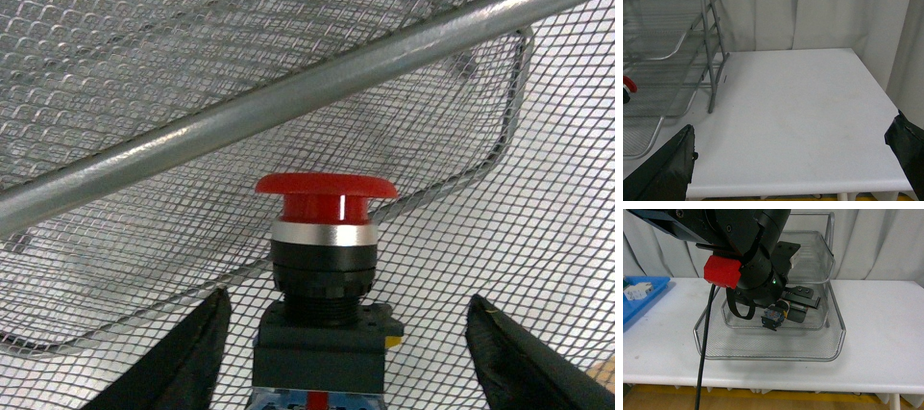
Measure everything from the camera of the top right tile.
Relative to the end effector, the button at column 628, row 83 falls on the left.
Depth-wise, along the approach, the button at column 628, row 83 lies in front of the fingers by 9.9 inches.
